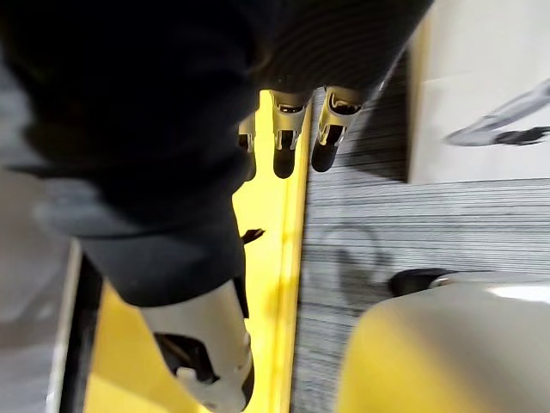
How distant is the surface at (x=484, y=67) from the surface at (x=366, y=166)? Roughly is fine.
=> 36 centimetres
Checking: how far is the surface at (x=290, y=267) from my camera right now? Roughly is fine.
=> 45 centimetres
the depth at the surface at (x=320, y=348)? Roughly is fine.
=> 58 centimetres
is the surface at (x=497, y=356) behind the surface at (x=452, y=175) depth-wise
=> no
